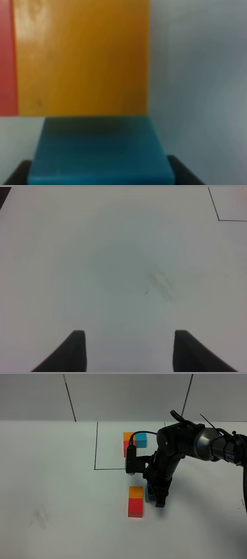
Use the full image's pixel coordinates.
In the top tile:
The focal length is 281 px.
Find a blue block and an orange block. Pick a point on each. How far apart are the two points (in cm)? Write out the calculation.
Blue block: pixel (99, 170), depth ≈ 8.8 cm
Orange block: pixel (81, 46), depth ≈ 9.1 cm
Difference across the image ≈ 3.9 cm
Depth difference = 9.1 - 8.8 = 0.3 cm
Distance = √(difference across the image² + depth difference²) = √(3.9² + 0.3²) = 3.9 cm
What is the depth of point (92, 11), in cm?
8.8
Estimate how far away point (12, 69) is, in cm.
9.3
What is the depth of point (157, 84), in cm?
13.6
